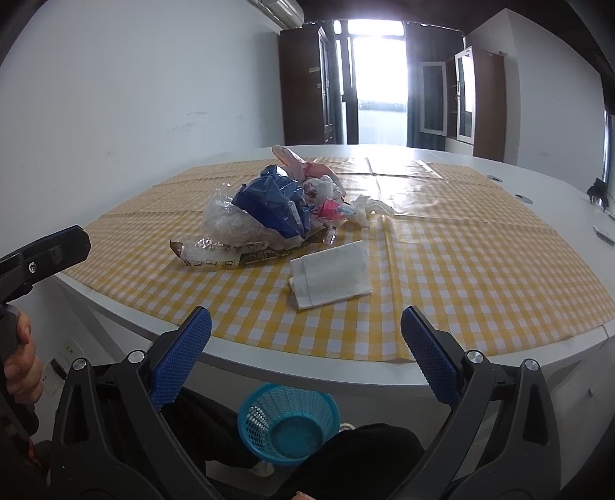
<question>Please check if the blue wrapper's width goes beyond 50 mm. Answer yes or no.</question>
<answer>yes</answer>
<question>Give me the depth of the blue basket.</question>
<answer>670 mm</answer>
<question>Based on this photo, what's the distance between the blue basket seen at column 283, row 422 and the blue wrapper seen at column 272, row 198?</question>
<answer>810 mm</answer>
